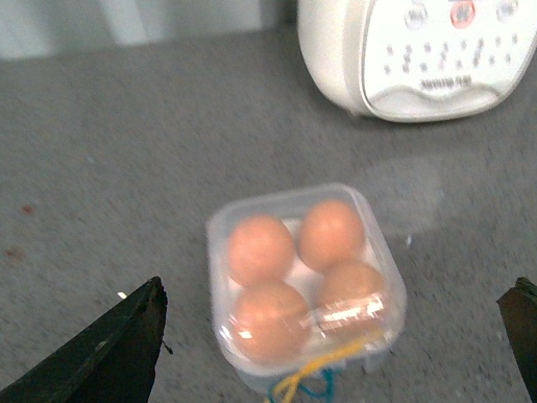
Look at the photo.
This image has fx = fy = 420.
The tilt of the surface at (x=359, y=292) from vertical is 72°.
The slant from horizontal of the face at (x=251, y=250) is 10°.
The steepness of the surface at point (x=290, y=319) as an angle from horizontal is 38°.
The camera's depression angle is 45°.
